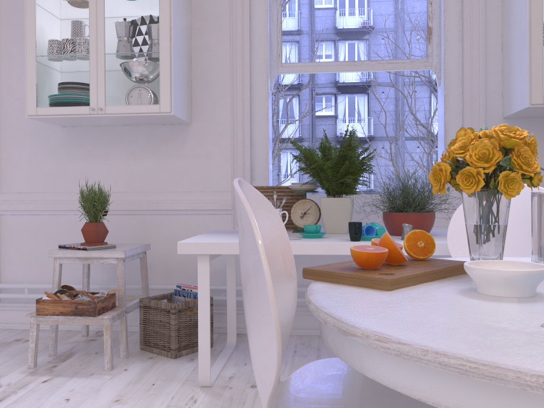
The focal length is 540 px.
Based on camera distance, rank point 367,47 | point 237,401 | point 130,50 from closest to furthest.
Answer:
point 237,401 → point 130,50 → point 367,47

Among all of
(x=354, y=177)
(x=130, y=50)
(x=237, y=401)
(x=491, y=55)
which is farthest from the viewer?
(x=491, y=55)

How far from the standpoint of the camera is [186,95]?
3.11m

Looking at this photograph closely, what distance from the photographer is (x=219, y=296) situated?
10.6 ft

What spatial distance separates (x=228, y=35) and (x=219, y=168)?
2.61 feet

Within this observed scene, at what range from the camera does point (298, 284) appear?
10.5 feet

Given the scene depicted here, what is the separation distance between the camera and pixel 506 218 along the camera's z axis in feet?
4.01

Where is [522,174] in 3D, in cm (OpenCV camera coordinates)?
(57, -7, 123)

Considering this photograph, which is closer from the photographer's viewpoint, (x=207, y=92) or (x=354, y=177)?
(x=354, y=177)

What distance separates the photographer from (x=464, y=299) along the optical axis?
3.07 feet

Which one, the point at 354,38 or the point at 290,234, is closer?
the point at 290,234

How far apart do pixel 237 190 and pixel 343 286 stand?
1.16 ft

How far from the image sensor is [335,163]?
8.38 ft

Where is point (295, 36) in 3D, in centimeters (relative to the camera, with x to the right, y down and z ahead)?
(14, -103, 331)

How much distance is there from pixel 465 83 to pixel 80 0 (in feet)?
7.12

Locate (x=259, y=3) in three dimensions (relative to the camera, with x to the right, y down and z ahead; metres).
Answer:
(-0.07, -1.20, 3.21)

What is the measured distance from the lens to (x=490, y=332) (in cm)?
72

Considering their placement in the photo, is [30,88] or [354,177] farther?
[30,88]

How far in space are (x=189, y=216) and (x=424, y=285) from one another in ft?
7.56

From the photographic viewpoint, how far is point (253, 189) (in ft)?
3.42

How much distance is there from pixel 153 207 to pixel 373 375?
2.63 meters

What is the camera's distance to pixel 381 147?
21.0 feet

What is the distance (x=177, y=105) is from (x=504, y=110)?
1.82 metres
